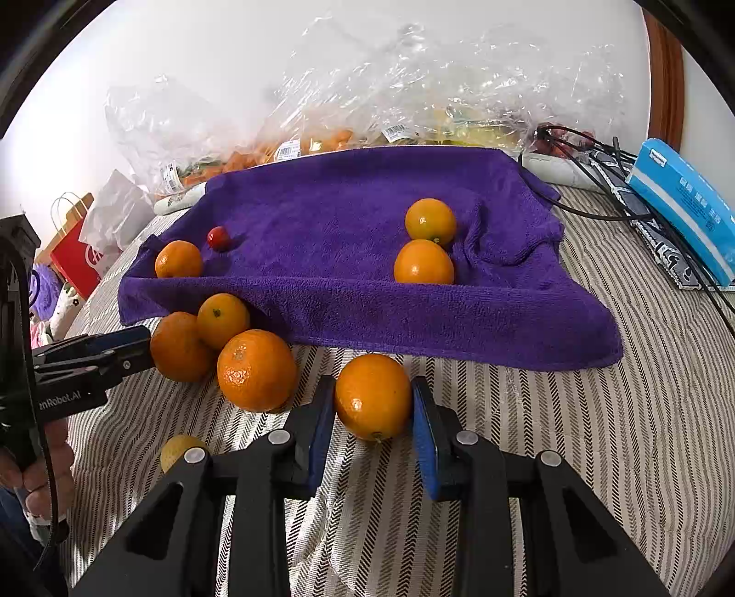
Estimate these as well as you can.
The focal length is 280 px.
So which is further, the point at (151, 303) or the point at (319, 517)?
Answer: the point at (151, 303)
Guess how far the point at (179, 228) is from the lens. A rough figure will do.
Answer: about 24 centimetres
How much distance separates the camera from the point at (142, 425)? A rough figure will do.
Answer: about 13 centimetres
